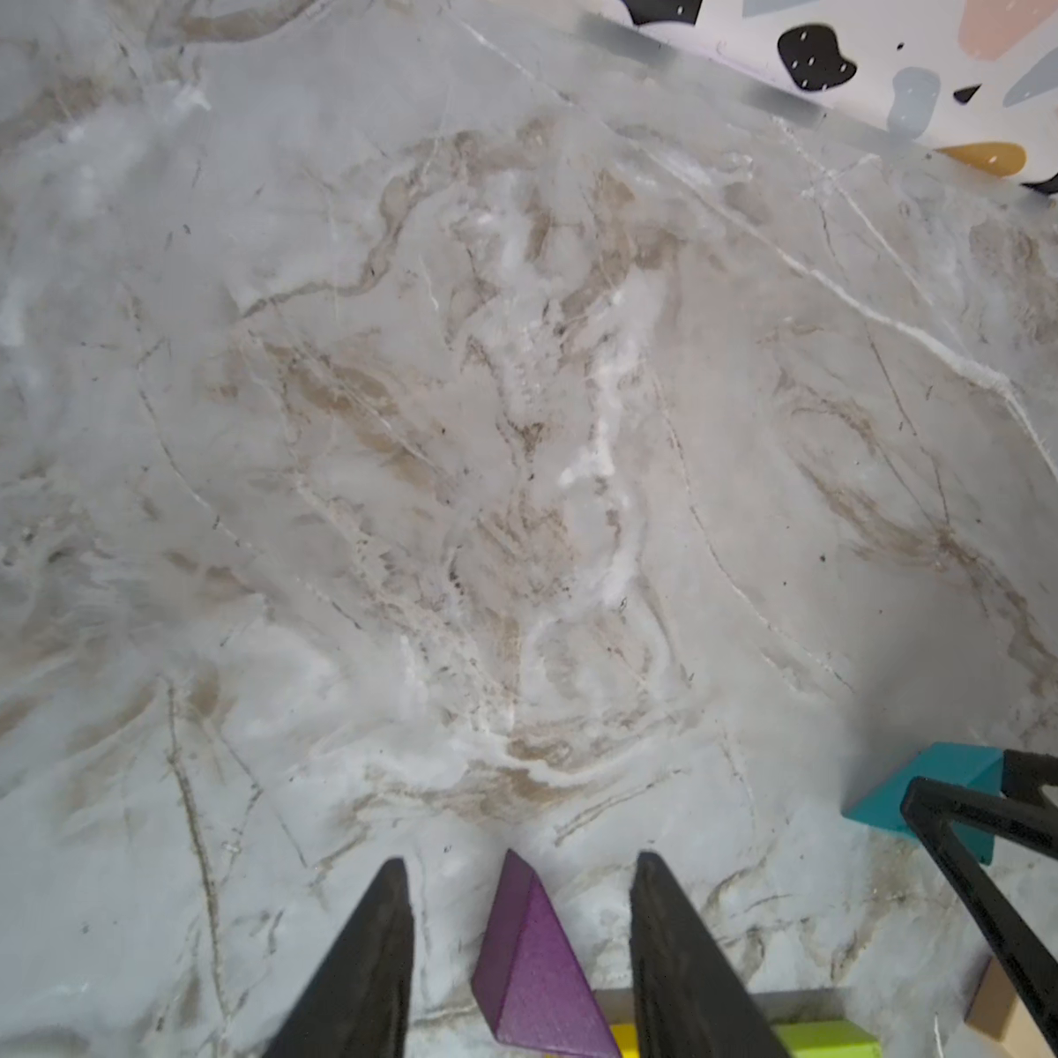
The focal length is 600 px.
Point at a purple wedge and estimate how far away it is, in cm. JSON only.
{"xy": [534, 970], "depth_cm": 16.6}
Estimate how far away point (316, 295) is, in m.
0.216
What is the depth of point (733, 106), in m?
0.295
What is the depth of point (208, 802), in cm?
17.7
